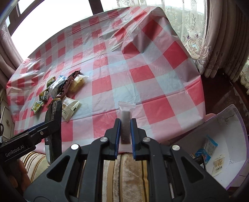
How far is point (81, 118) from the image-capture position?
0.671ft

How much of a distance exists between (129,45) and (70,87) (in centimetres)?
23.5

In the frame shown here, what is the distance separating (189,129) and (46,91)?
459 mm

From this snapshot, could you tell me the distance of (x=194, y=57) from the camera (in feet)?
2.819

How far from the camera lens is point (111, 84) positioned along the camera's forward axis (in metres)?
0.246

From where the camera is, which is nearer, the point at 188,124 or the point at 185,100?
the point at 188,124

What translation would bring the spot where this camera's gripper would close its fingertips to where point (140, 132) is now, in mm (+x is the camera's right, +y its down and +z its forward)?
(13, 1, -37)

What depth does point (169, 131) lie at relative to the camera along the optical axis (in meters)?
0.154

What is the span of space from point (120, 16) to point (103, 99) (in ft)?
1.458

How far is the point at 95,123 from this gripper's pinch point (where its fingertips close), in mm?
93

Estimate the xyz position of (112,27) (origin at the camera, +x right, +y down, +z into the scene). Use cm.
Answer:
(-6.7, -33.4, 36.9)

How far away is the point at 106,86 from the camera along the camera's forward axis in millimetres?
244

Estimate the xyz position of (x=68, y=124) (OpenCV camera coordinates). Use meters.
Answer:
(-0.144, 0.070, 0.200)

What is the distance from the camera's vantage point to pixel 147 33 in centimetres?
24.4

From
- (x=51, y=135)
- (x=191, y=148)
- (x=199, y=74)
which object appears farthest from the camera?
(x=191, y=148)

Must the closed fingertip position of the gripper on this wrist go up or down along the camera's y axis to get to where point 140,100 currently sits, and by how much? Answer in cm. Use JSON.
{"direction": "up", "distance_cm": 2.8}

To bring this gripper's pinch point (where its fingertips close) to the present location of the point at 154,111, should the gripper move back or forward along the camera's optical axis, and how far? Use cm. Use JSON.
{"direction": "forward", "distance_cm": 5.5}

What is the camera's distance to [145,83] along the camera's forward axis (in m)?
0.229

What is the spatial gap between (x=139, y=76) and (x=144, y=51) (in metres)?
0.095

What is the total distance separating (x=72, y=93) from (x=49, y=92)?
13.8 centimetres

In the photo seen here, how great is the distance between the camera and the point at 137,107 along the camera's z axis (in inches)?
7.75

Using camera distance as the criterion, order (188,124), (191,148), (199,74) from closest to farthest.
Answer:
(188,124), (199,74), (191,148)

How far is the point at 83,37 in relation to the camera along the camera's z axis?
0.397 meters

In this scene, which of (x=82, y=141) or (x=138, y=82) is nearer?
(x=82, y=141)

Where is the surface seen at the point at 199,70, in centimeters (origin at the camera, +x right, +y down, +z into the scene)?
(84.7, -30.0, 84.9)

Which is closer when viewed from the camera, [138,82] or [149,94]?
[149,94]

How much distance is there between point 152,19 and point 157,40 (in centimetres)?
7.3
